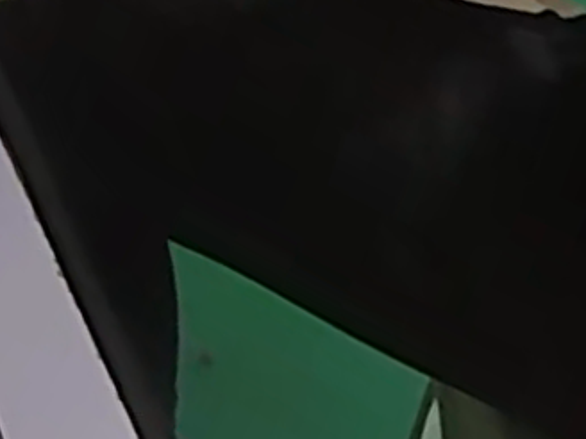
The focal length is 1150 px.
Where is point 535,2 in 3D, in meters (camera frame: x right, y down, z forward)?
(0.292, -0.263, 1.403)

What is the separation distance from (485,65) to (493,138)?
0.033m

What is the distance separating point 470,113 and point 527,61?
0.034 metres

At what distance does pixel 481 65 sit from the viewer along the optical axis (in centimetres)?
48.7

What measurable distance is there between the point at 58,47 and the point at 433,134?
0.517 ft

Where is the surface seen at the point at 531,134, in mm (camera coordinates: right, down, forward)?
(97, -35, 479)

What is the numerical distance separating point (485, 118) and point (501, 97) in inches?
0.45

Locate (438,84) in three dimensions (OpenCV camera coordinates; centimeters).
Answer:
(6.1, -5.7, 48.5)

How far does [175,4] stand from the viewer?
477 millimetres

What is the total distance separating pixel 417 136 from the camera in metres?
0.481

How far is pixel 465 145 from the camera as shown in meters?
0.479

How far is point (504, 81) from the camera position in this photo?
0.484 m

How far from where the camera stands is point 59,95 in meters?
0.439

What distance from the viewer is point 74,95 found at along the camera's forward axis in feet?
1.457

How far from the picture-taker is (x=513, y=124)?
0.479 m

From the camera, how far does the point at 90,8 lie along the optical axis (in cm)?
45.4
